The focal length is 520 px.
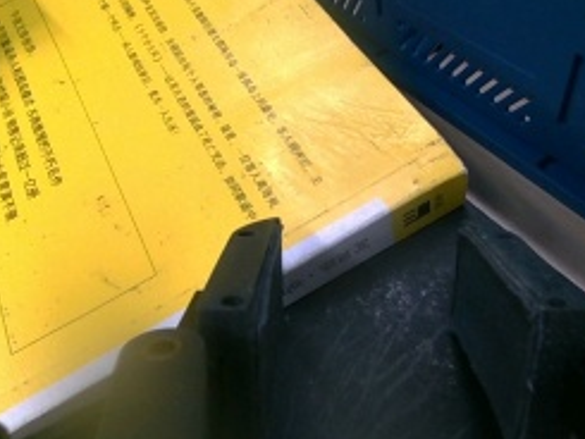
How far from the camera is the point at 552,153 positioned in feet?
0.52

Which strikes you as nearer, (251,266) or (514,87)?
(251,266)

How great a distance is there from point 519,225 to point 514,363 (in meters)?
0.10

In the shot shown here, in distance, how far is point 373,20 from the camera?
0.662ft

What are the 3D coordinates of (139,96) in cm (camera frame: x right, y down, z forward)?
(-3.8, -3.1, 13.4)

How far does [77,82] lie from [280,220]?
0.08 metres

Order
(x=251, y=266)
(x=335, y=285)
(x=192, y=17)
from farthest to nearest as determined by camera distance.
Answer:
1. (x=192, y=17)
2. (x=335, y=285)
3. (x=251, y=266)

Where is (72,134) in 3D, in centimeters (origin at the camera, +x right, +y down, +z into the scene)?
(-5.4, -2.1, 13.1)

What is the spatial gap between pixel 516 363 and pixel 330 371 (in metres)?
0.04

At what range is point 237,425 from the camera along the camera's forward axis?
2.72 inches

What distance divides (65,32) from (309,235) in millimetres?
112

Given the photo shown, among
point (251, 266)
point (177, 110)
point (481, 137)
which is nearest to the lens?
point (251, 266)

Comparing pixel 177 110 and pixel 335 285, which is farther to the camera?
pixel 177 110

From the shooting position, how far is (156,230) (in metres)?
0.10

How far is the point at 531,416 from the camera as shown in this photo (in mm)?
67

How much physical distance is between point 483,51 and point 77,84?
11.9 centimetres

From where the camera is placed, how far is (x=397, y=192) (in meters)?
0.10

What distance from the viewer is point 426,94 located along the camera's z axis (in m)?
0.19

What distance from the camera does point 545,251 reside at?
0.499 ft

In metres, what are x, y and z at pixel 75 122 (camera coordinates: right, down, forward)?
(-0.054, -0.024, 0.134)

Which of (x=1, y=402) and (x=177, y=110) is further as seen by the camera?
(x=177, y=110)

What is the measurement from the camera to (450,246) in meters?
0.10
